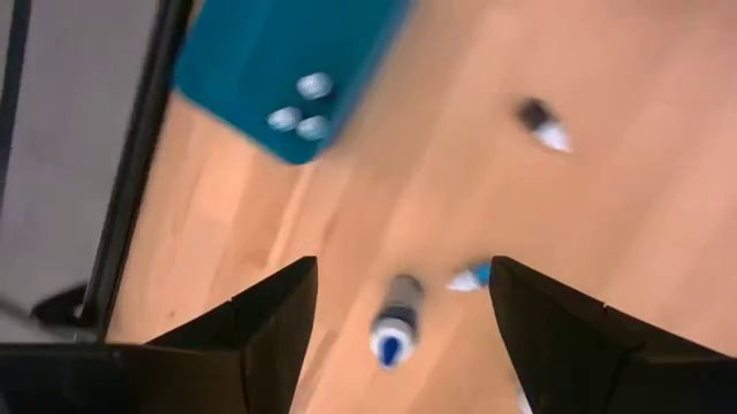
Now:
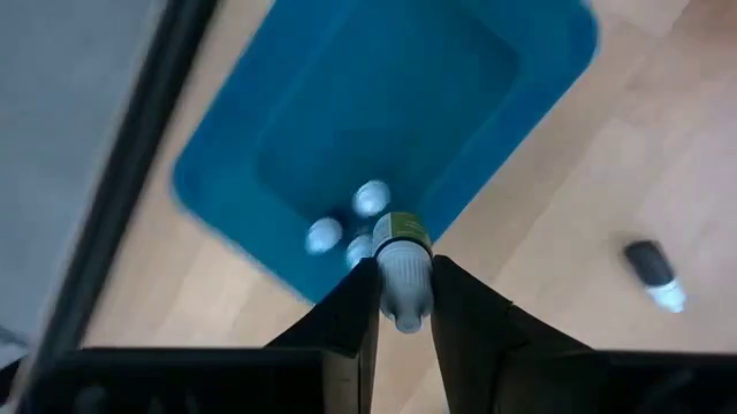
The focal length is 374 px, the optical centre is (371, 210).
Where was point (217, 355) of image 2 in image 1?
on the gripper
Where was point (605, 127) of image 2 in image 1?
[489, 16]
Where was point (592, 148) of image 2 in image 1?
[482, 35]
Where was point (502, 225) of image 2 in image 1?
[424, 106]
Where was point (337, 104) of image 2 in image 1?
[293, 30]
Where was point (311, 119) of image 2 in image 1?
[275, 44]
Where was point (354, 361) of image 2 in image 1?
on the gripper
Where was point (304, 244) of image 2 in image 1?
[277, 135]
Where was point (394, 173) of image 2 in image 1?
[339, 76]
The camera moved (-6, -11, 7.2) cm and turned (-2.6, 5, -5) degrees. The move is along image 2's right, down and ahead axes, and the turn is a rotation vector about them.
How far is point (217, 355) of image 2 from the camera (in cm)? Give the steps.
In image 1: it moves with the camera, so can't triangulate
Depth ≈ 3.5 cm
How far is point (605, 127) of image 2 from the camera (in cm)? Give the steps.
In image 1: (489, 16)
Lens distortion: small
Without the rotation = (489, 16) rotated by (2.6, -5, 5) degrees = (473, 9)
Parallax in x = 473 − 605 = -132 px
Pixels from centre = 473 − 371 = 102 px
Depth = (focal length × move right − pixels from centre × move ahead) / parallax = (374 × (-6) − 102 × 7.2) / (-132) = (-2244 − 734.4) / (-132) = -2978.4 / (-132) = 22.6 cm
